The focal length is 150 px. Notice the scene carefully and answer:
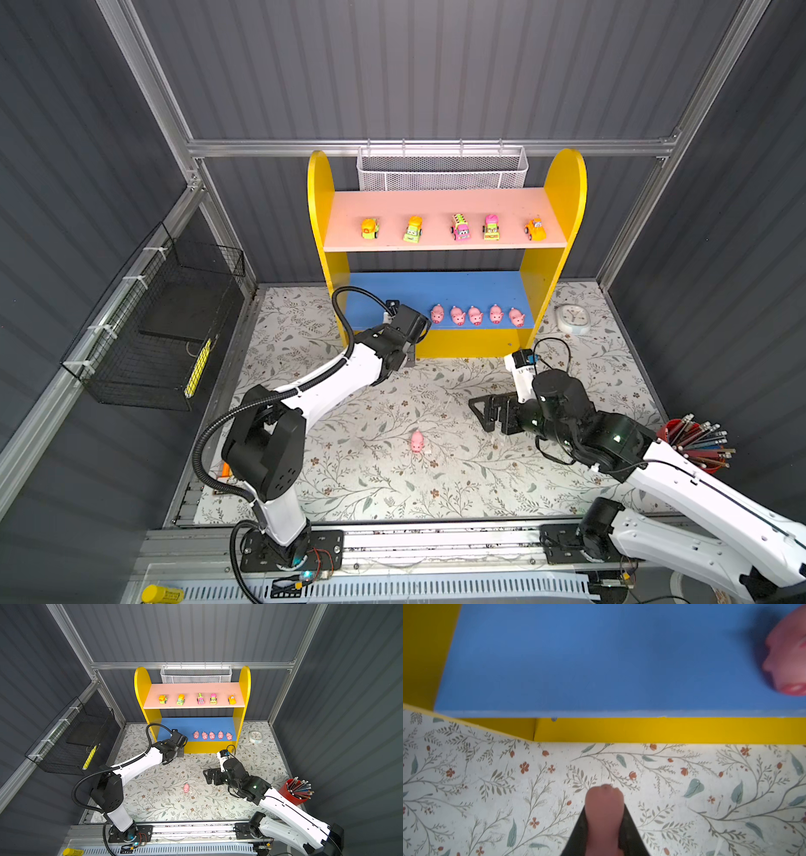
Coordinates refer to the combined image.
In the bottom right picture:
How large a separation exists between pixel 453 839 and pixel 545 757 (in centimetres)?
17.5

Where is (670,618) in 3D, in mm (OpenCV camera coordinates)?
(49, -78, 108)

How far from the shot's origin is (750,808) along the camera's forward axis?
0.672ft

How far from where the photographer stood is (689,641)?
103 mm

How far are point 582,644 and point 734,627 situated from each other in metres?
0.109

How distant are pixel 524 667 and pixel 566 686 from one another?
0.119 feet

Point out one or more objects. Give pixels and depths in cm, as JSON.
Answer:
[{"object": "held pig", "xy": [603, 825], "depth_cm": 7.7}, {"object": "floral mat", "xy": [486, 778], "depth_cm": 23.7}]

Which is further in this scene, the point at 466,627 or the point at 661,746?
the point at 661,746

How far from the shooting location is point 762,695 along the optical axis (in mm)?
92

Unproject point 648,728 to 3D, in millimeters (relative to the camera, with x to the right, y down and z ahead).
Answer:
(69, -1, 228)

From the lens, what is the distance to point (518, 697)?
10.3 cm

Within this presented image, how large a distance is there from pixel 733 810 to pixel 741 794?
24 mm

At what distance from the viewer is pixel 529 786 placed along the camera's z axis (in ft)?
0.756

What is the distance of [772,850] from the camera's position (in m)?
0.193

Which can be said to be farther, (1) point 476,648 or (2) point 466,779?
(2) point 466,779

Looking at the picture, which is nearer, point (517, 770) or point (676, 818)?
point (676, 818)

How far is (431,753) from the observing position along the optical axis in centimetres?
25.2

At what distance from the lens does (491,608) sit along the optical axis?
0.397 feet
